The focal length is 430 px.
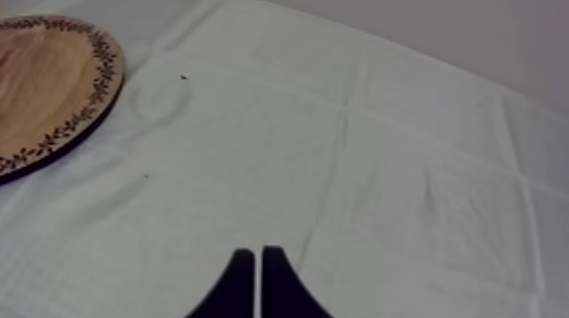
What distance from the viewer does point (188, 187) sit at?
32.9 cm

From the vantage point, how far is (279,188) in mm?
350

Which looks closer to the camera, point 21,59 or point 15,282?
point 15,282

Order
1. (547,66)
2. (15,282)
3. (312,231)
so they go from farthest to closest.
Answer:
(547,66) → (312,231) → (15,282)

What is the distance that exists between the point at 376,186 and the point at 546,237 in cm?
20.4

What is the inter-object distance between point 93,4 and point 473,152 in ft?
1.667

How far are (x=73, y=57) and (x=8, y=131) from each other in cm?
11.7

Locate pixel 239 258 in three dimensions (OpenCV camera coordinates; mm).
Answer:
(-11, 25, 106)

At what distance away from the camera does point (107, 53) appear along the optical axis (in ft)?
1.335

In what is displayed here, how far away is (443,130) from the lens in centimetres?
46.8

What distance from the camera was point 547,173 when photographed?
18.32 inches

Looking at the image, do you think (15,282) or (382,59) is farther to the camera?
(382,59)

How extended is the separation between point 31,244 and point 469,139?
45.7 centimetres

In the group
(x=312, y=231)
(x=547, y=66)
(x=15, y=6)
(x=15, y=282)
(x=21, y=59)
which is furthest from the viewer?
(x=547, y=66)

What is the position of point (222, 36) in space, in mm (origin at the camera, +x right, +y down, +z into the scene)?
(-75, -149, 498)

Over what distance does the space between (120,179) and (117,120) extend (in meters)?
0.070

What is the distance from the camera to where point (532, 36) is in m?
0.547

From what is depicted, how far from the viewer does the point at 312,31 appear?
55.8 centimetres

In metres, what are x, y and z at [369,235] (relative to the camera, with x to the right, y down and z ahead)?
(0.069, 0.062, 0.338)

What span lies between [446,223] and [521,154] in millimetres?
199

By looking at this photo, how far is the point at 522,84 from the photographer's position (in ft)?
1.927

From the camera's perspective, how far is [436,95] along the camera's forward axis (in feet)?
1.707
